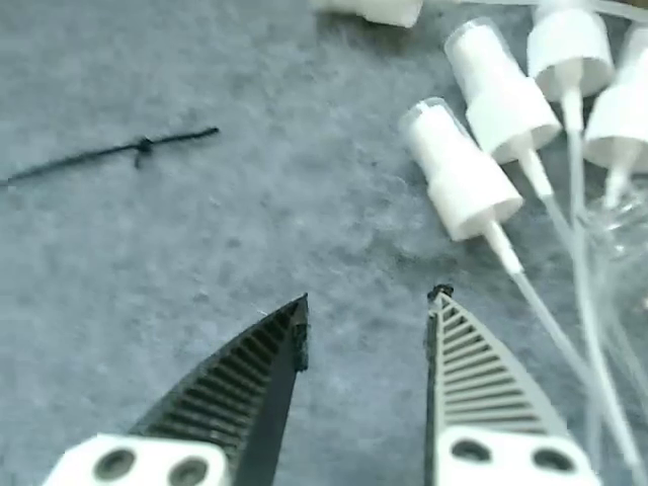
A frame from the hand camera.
From where this photo was taken, how far away is pixel (411, 368) in inches? Tell me briefly. 5.6 in from the camera.
Distance of pixel (456, 261) from the lens in inches? Tell me briefly. Maybe 5.8 in.
Please determine how far apart pixel (425, 108) and pixel (456, 261) are. [inches] Answer in a sentence. My estimate is 2.0 in.
